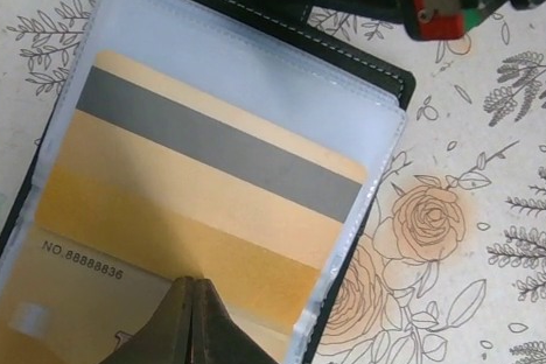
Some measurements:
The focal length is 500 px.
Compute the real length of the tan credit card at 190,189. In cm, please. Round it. 9 centimeters
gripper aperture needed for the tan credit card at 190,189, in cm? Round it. 6 centimeters
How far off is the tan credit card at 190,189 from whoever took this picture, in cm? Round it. 15 centimeters
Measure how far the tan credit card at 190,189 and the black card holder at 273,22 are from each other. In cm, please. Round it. 6 centimeters
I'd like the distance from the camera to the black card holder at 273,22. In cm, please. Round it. 16 centimeters
